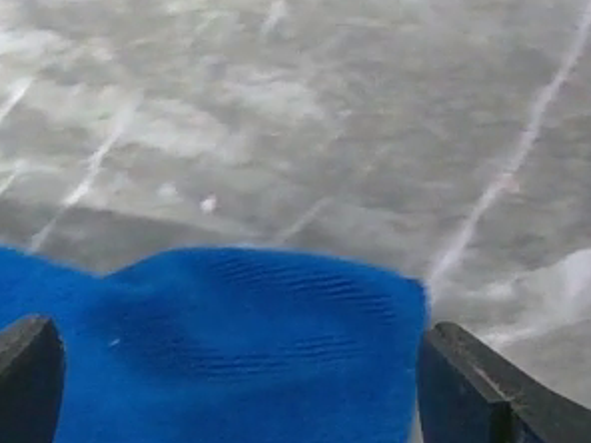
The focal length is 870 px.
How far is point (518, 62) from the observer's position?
19.7cm

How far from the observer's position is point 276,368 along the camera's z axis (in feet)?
0.623

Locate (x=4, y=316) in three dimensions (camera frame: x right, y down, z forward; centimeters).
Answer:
(-6.3, 2.1, 18.7)

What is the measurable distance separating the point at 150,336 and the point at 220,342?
0.050 feet

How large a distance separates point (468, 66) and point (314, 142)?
39 mm

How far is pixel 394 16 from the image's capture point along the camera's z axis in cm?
19.7

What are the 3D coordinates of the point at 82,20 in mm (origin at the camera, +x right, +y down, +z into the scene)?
(-48, -45, 195)

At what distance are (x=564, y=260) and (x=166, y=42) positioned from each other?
0.102 m

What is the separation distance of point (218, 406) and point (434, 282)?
0.181ft

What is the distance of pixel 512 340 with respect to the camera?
19.5 centimetres

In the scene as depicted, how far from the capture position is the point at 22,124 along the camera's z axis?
194 mm

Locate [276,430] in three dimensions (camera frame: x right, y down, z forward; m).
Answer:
(-0.004, 0.046, 0.190)

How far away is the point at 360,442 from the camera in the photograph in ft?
0.627

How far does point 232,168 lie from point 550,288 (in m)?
0.076

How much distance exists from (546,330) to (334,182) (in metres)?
0.058

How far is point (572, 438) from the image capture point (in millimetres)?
91

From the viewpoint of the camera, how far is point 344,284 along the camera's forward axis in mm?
192

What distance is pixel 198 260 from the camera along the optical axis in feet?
0.628
